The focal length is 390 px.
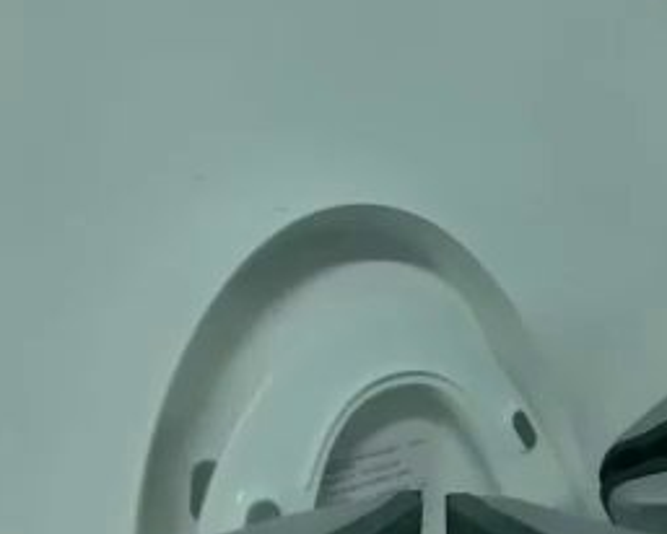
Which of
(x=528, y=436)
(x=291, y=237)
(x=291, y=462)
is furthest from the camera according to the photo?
(x=528, y=436)

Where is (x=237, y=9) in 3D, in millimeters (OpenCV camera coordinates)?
(-86, -210, 304)

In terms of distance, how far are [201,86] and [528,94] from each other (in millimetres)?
370

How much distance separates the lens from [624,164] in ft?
1.74

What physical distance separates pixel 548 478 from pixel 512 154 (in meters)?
0.37

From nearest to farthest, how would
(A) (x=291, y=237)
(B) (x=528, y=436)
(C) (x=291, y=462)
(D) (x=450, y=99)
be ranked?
(C) (x=291, y=462)
(A) (x=291, y=237)
(B) (x=528, y=436)
(D) (x=450, y=99)

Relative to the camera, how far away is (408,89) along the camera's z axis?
0.37 m

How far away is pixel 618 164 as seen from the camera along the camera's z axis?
522 mm

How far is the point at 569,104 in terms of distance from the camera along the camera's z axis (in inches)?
18.22

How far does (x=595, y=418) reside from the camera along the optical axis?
0.53m

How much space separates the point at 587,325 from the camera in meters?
0.50

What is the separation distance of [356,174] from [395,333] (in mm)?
143

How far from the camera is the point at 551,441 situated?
0.33 m

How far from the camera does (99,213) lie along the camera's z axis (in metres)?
0.27

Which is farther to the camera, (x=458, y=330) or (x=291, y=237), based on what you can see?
(x=458, y=330)

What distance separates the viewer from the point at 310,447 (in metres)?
0.23

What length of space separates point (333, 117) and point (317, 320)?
175 mm

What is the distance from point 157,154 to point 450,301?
0.889 ft

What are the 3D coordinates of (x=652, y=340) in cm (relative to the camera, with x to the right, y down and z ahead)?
(63.2, 14.3, 60.8)

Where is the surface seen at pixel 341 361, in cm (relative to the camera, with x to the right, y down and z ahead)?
(0.4, 7.1, 29.4)

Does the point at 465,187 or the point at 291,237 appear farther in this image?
the point at 465,187

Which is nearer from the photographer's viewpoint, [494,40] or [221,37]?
[221,37]

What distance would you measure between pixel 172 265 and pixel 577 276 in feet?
1.64
